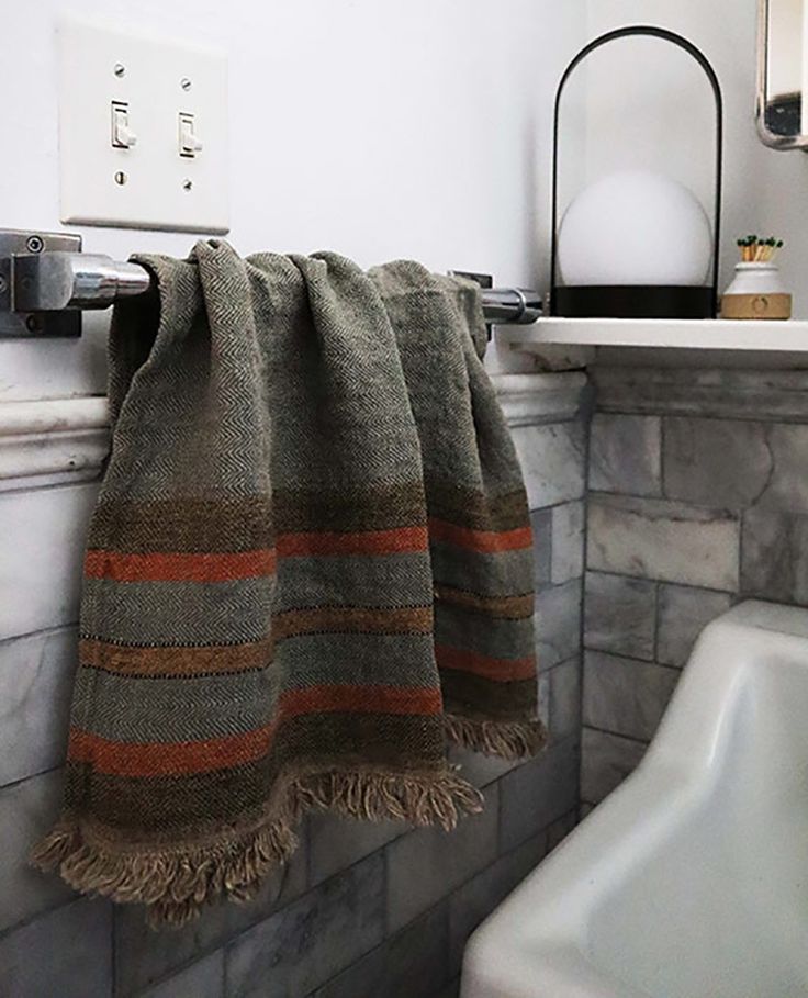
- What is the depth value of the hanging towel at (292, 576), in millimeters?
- about 1107 millimeters
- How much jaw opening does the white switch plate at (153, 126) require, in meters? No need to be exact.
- about 0.11 meters
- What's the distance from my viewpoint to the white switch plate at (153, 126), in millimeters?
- about 1084 millimeters
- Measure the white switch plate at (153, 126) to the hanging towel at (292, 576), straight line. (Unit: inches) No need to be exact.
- about 12 inches
